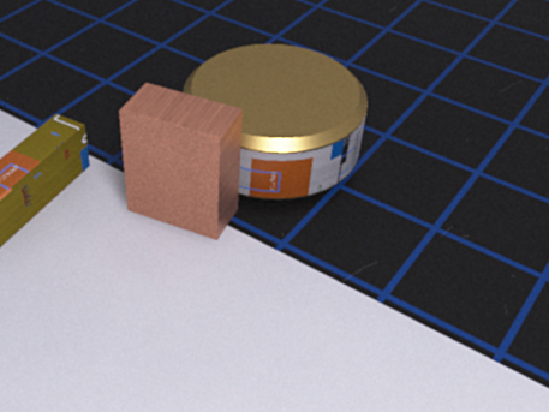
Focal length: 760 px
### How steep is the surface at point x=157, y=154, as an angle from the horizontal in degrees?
90 degrees.

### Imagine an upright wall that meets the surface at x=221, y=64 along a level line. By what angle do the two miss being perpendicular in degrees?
0 degrees.

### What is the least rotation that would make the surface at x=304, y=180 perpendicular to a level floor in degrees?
0 degrees.

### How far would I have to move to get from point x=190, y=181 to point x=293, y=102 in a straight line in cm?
6.6 cm.

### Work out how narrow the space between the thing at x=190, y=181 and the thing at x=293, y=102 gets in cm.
0.6 cm.

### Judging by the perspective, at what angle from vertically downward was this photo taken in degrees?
48 degrees.

